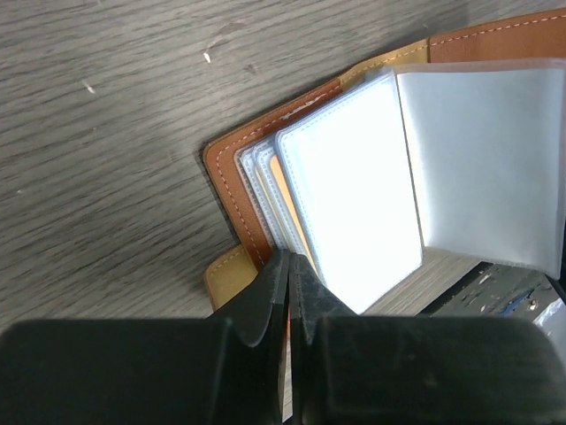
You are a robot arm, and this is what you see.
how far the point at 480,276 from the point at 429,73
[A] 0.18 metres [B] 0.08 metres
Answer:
A
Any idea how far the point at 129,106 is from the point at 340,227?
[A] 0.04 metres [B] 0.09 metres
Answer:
B
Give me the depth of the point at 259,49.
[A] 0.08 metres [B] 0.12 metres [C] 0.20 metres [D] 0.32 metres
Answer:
B
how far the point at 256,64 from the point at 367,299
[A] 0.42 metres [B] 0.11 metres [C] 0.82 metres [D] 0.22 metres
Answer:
B
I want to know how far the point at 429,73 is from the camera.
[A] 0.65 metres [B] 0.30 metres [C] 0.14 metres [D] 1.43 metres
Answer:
C
